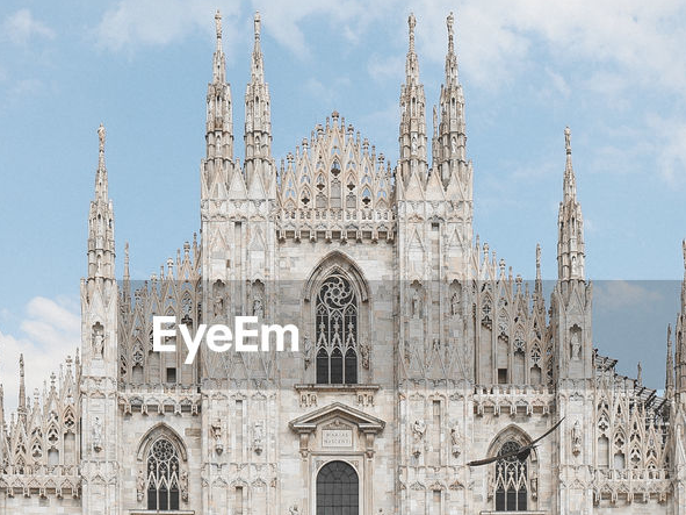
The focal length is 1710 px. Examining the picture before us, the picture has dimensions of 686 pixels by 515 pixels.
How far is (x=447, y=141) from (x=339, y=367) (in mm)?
8170

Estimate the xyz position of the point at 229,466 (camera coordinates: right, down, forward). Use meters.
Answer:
(-3.55, 6.51, 53.13)

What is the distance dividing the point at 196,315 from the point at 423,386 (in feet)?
25.1

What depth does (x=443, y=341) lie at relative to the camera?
5425 cm

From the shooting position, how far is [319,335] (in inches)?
2185

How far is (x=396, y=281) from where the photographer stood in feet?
181

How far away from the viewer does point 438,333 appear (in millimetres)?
54327

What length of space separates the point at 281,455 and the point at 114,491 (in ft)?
17.6

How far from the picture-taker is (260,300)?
54551 millimetres

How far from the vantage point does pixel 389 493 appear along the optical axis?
5403 centimetres

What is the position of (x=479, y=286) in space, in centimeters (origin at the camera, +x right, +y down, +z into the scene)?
(442, 94, 5524)

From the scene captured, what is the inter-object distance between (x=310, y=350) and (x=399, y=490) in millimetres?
5413

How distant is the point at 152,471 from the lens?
5412 cm

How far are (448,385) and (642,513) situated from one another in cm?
739

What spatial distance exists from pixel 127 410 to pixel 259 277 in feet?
19.5

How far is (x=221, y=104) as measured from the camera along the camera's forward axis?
56.1m

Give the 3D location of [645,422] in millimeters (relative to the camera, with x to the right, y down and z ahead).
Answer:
(9911, 5390, 55831)

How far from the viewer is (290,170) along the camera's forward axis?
56275mm
